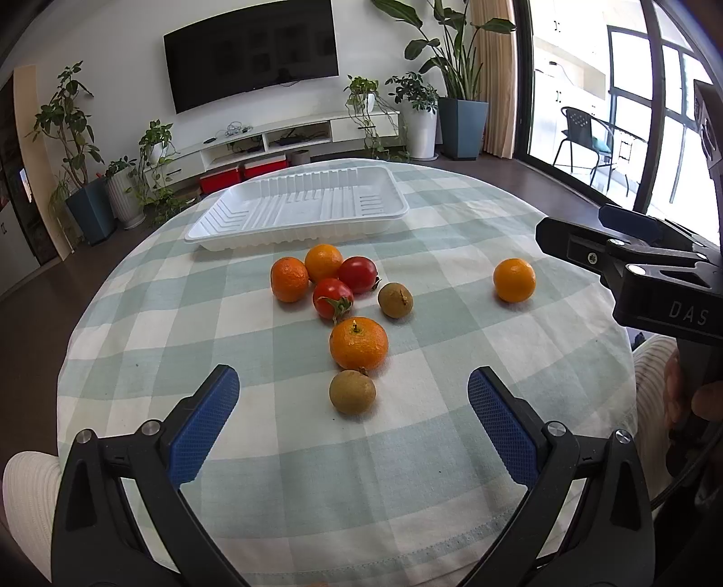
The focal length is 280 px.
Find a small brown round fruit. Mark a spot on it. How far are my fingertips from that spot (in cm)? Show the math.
Where the fingertips would meet: at (352, 362), depth ≈ 13.1 cm
Small brown round fruit: at (395, 298), depth ≈ 20.6 cm
Forward = object depth - fingertip depth = 20.6 - 13.1 = 7.5 cm
Right of the fingertips ≈ 3.2 cm
Down from the fingertips ≈ -2.8 cm
Distance = √(forward² + right² + down²) = √(7.5² + 3.2² + (-2.8)²) = 8.6 cm
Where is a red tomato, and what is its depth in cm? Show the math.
Position in the image: (332, 298)
Edges: (316, 285), (346, 311)
Size in pixels = √((346 - 316)² + (311 - 285)²) = 40 px
Physical size ≈ 3.1 cm
Depth = focal length × physical size / size in pixels = 280 × 3.1 / 40 = 21.7 cm
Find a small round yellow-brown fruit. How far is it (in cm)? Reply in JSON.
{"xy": [352, 392], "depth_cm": 14.8}
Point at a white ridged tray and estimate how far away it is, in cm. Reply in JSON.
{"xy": [355, 200], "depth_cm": 39.5}
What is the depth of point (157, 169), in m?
1.58
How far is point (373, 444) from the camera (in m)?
0.14
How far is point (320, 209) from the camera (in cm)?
38.0
